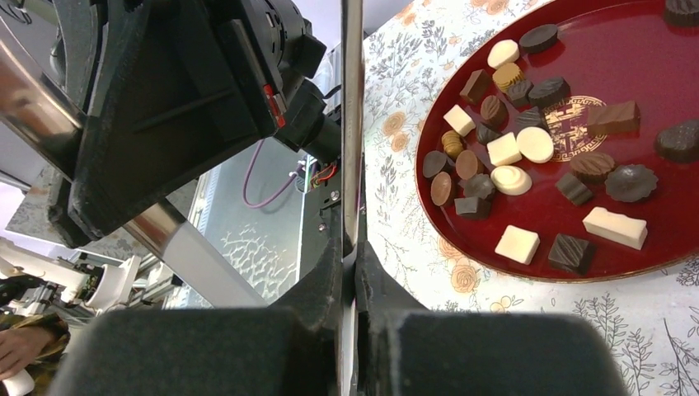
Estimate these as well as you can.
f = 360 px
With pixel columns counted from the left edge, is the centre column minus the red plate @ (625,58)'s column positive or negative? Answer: Negative
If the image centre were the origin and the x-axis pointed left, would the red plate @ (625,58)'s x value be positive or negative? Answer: Negative
